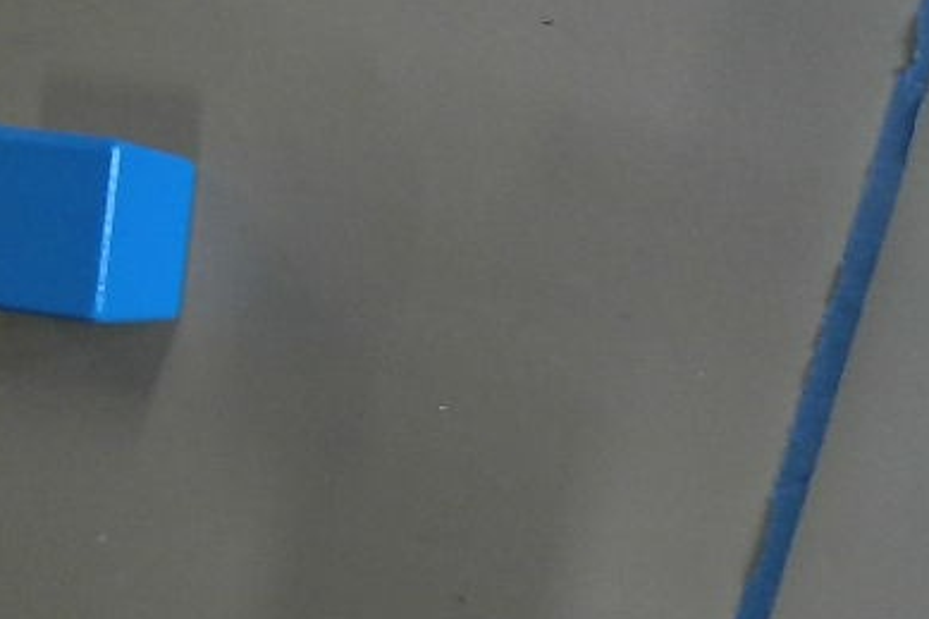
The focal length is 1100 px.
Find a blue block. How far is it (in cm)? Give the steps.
Pixel: (53, 223)
Edges: (51, 313), (73, 135)
Apparent span = √((73 - 51)² + (313 - 135)²) = 179 px
True span ≈ 4.8 cm
Distance = focal length × true span / apparent span = 1100 × 4.8 / 179 = 29.5 cm
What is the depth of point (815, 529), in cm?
33.2
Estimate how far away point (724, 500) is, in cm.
33.4
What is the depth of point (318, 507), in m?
0.344
